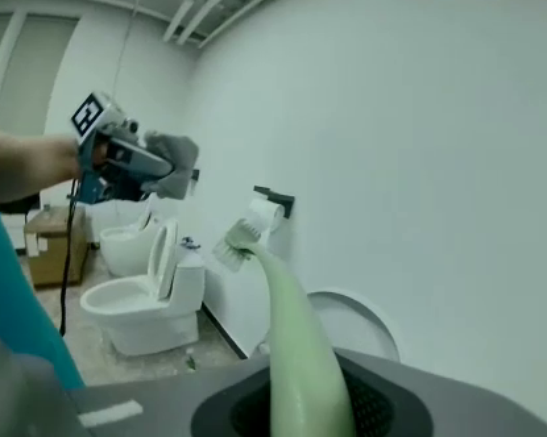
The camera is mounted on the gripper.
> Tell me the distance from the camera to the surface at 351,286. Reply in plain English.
The depth is 61.2 centimetres.
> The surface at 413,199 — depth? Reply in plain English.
The depth is 47.0 centimetres.
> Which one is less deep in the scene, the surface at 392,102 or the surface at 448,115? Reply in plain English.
The surface at 448,115 is the nearer one.
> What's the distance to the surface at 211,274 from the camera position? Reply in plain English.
About 136.7 centimetres from the camera.
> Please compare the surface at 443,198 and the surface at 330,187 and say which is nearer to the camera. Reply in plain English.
The surface at 443,198 sits closer.
